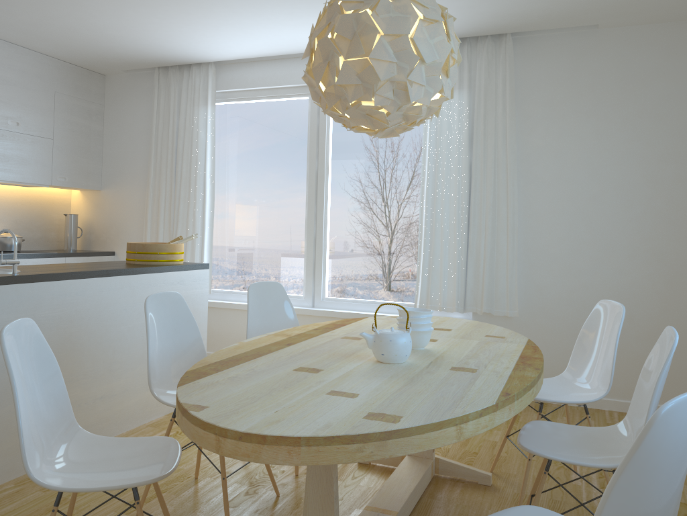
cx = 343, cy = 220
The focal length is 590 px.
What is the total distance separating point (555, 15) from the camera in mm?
4026

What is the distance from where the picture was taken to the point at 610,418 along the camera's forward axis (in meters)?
3.96

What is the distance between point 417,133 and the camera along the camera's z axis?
4.83 metres

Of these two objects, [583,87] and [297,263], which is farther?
[297,263]

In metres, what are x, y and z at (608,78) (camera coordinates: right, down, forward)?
(1.89, -1.01, 4.23)

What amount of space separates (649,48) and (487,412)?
3.51m

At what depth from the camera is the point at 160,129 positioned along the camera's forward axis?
5.60 m

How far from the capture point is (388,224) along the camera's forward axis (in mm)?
4900

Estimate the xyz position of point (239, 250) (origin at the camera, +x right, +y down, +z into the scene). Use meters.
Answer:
(-0.95, 0.27, 5.42)

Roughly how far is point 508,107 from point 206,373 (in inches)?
129

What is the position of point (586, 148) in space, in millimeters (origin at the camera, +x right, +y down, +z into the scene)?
(1746, -515, 4274)

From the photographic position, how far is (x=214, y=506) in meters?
2.56

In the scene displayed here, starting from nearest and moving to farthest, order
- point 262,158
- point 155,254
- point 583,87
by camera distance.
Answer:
point 155,254, point 583,87, point 262,158

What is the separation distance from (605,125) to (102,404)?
147 inches

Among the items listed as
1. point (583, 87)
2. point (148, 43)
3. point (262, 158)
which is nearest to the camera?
point (583, 87)

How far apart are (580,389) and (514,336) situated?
1.47 ft

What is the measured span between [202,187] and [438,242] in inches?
88.6

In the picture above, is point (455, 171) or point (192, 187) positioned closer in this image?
point (455, 171)

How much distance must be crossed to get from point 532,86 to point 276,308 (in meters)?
2.54

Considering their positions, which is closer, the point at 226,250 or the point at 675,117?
the point at 675,117

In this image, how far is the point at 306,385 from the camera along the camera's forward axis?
5.87 feet

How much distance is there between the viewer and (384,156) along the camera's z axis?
16.2 ft

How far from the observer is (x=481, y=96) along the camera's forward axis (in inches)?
177
